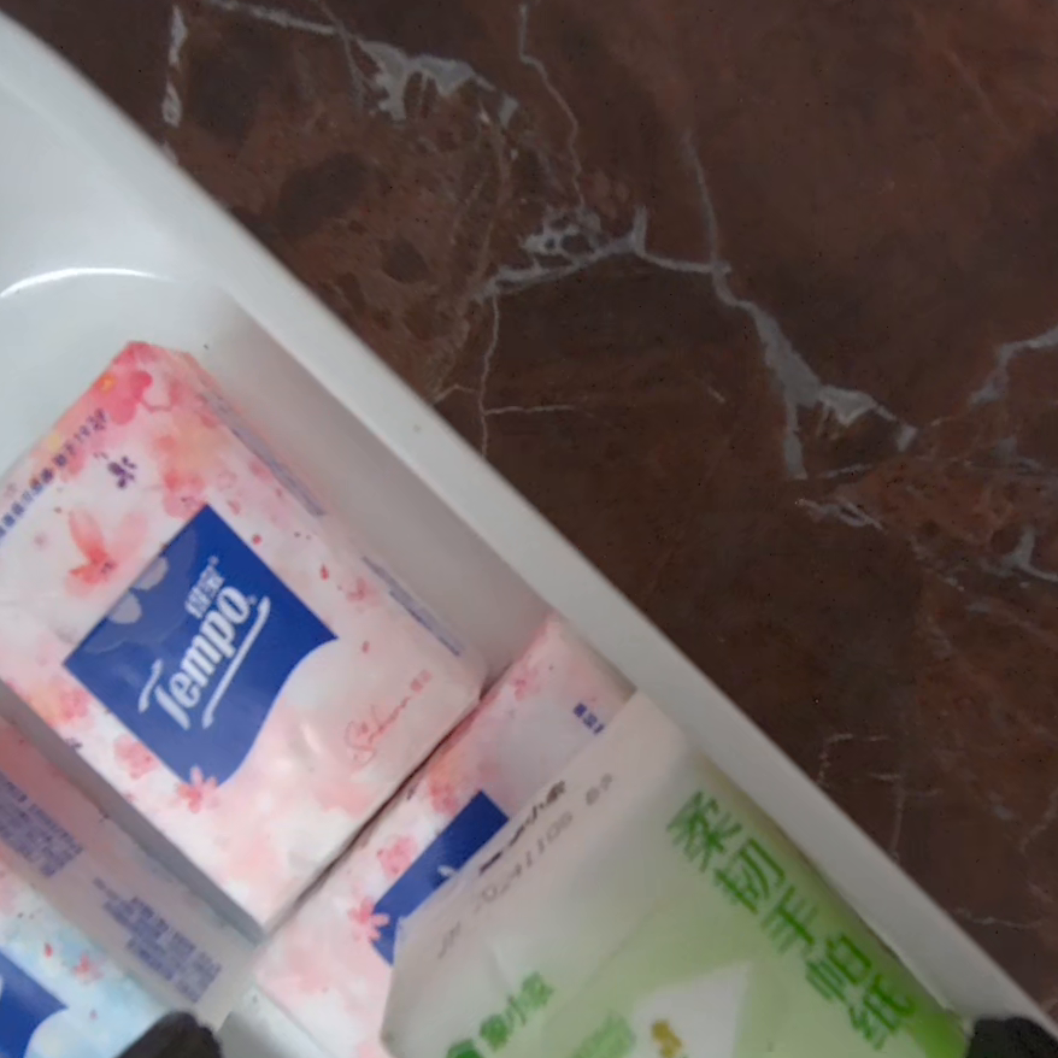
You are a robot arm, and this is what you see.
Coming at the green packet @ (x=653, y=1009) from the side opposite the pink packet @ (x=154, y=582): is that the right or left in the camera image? right
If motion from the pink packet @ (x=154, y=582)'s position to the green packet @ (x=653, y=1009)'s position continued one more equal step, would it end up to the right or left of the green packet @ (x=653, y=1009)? right
